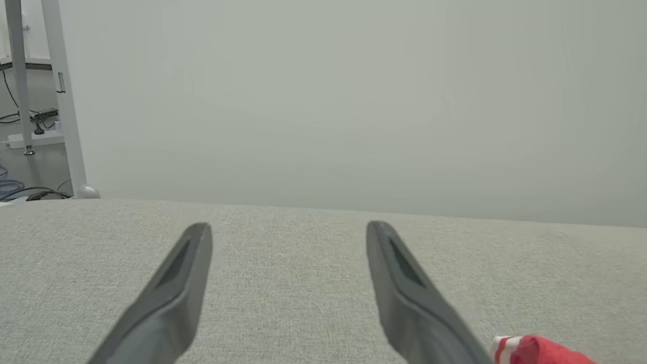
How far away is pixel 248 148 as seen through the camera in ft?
2.331

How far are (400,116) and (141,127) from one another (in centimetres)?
45.5

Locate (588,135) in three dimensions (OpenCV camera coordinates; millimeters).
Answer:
(450, -78, 732)

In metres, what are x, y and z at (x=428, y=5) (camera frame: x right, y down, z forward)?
(0.155, -0.264, 0.630)

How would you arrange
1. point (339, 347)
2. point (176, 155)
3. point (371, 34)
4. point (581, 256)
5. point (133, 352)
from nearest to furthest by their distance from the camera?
1. point (133, 352)
2. point (339, 347)
3. point (581, 256)
4. point (371, 34)
5. point (176, 155)

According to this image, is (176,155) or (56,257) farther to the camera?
(176,155)

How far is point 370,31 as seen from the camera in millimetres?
640

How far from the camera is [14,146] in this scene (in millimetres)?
1440

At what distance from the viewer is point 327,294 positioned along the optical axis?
340 millimetres

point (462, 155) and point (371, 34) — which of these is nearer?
point (371, 34)

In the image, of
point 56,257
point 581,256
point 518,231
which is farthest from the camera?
point 518,231

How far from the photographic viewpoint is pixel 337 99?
683 mm

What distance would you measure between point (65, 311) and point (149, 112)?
0.463 m

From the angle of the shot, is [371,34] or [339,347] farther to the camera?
[371,34]

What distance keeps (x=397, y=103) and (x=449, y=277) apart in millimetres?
375

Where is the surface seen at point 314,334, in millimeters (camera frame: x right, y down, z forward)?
(-7, 116, 296)

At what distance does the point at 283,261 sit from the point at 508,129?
518 mm

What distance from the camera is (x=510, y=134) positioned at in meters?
0.724

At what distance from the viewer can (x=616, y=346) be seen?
33.3 centimetres

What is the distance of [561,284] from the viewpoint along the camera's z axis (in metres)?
0.407

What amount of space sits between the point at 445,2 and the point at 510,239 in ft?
1.200

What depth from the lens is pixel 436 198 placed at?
772mm

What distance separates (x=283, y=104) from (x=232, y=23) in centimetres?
15.1
